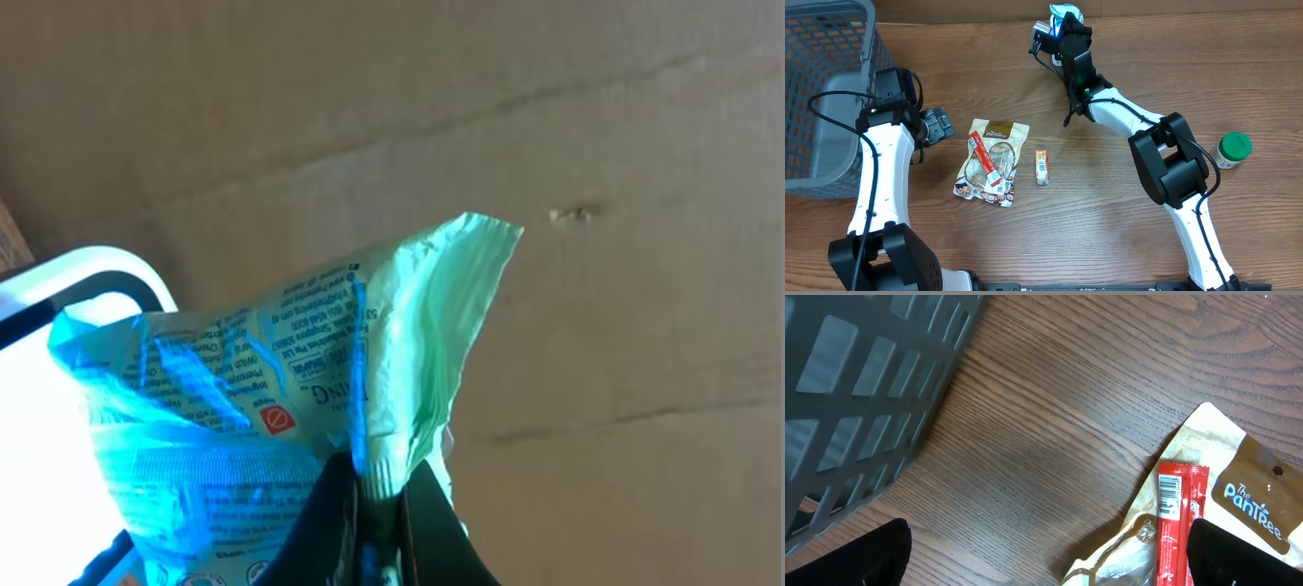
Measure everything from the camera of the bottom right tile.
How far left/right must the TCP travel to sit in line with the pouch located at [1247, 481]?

About 15.5 centimeters right, I think.

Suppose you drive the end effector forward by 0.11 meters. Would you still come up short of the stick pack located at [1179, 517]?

no

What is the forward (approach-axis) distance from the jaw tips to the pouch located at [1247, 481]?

Estimated 9.5 centimeters.

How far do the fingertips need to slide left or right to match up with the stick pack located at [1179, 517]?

It's 10.0 centimeters right.

